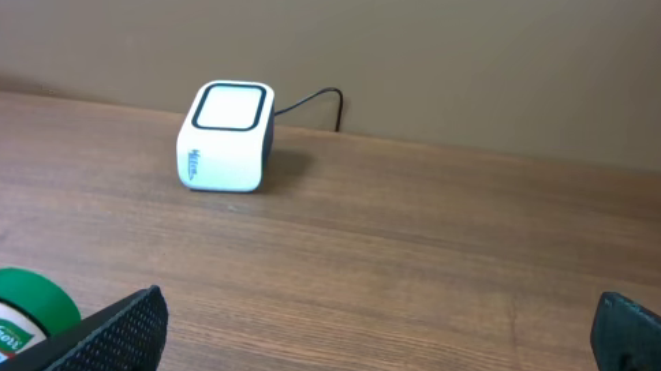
Operator: Which object has less sideways clearance from the picture's left border, the white barcode scanner or the jar?
Robot: the jar
Operator: From the camera, which is not to the right of the other, the jar or the white barcode scanner?
Robot: the jar
Operator: Compared with the jar, does the white barcode scanner need the focus ring turned more toward infinity?
Robot: yes
Operator: If I tell someone to run a cable straight from the camera to one object, which needs more cable, the white barcode scanner or the jar?
Robot: the white barcode scanner
